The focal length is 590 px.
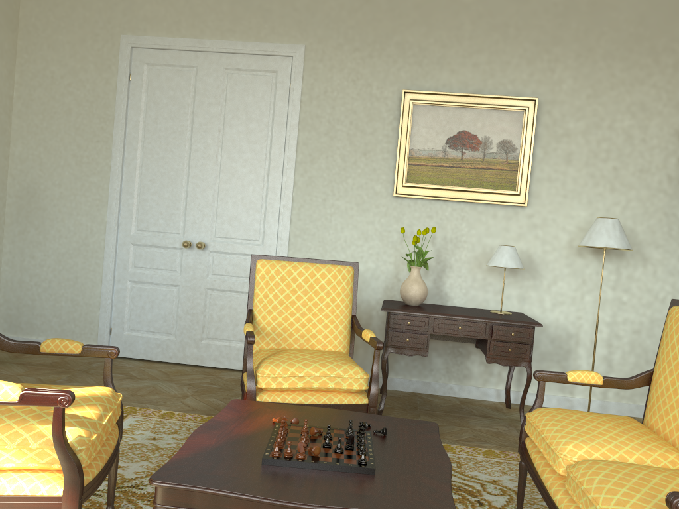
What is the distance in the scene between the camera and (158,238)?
5127 mm

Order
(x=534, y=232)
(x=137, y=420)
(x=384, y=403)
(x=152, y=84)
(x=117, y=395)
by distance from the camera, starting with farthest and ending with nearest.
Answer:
(x=152, y=84) > (x=534, y=232) > (x=384, y=403) > (x=137, y=420) > (x=117, y=395)

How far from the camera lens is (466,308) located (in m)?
4.57

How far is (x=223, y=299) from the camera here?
5.08 meters

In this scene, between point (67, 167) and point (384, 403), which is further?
point (67, 167)

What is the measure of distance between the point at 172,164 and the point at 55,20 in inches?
65.1

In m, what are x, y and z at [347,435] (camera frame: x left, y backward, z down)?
(-0.03, -2.12, 0.65)

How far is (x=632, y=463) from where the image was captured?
76.6 inches

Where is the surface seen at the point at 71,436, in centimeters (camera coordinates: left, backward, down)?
(84, -184, 57)

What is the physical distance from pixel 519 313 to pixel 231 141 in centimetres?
278

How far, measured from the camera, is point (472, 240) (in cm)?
485

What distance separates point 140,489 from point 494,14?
429 cm

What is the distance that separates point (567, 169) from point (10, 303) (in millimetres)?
4956

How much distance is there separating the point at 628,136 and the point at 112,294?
14.9ft

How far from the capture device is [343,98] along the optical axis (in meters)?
4.93

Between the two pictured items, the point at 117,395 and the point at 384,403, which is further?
the point at 384,403

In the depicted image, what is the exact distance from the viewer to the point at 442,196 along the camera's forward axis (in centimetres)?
485

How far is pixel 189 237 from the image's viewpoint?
5100mm

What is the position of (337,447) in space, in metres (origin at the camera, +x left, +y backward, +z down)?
(0.01, -1.97, 0.65)

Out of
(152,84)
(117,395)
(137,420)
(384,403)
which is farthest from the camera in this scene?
(152,84)

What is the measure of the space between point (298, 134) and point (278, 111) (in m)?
0.26

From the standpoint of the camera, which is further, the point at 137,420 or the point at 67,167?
the point at 67,167

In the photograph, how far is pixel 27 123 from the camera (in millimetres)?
5214
